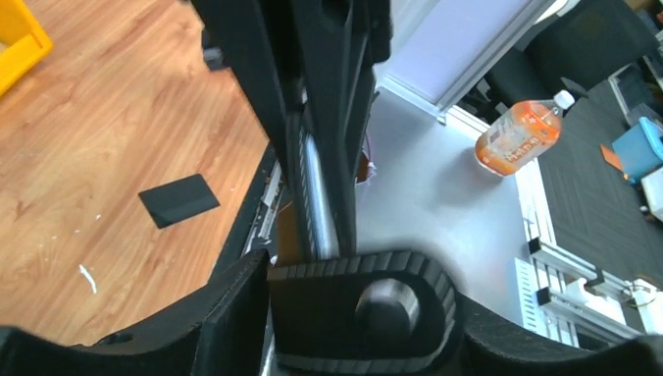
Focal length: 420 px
Point x=448, y=233 lies at roughly 725 millimeters from the camera.
Out of point x=652, y=173 and point x=272, y=3, the one further from the camera is point x=652, y=173.
Relative to the camera, point x=235, y=355 sits at a depth of 100 millimeters.
